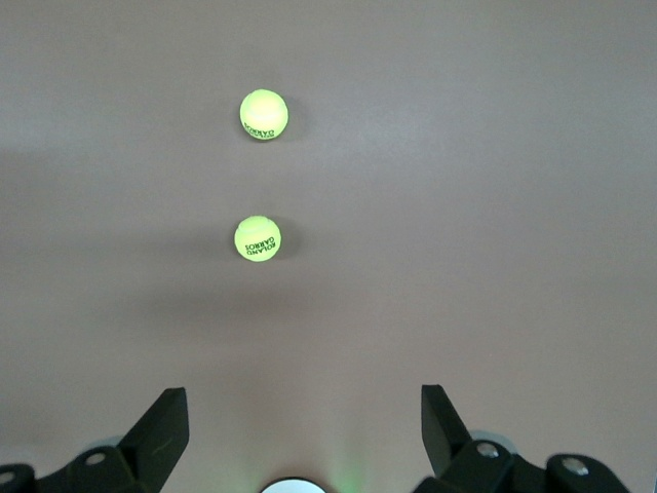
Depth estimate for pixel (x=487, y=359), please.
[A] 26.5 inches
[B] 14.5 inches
[A]
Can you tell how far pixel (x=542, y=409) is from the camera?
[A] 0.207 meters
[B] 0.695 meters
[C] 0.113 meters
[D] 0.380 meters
[B]
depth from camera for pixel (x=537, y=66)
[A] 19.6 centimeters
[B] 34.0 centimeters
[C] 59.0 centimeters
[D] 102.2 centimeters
[C]
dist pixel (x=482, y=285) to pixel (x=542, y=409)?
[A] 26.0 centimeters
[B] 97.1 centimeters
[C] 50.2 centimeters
[A]
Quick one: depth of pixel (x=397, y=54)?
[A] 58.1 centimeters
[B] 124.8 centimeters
[A]
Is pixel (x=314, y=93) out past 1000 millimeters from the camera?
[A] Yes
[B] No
[B]
